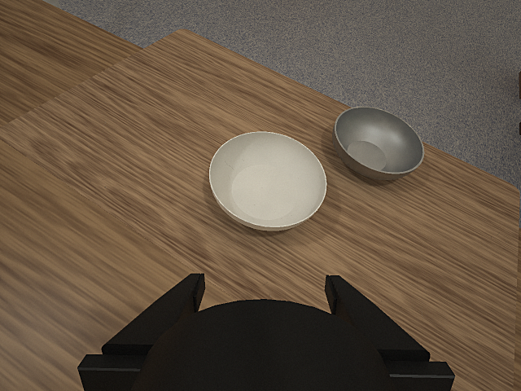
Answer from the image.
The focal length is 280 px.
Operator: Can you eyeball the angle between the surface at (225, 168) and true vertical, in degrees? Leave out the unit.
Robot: 49
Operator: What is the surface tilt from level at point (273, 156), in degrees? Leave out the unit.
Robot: 36
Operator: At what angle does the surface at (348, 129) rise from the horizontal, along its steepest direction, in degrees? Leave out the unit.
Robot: 37
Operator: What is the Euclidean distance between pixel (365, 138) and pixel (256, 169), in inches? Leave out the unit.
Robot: 7.8
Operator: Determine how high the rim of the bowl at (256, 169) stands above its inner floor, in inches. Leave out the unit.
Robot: 1.4
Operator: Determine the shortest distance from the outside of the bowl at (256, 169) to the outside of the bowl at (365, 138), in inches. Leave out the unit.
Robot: 1.8
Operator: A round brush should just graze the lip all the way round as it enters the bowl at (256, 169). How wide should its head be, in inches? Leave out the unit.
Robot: 5.5
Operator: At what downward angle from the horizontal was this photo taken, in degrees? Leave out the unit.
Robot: 56
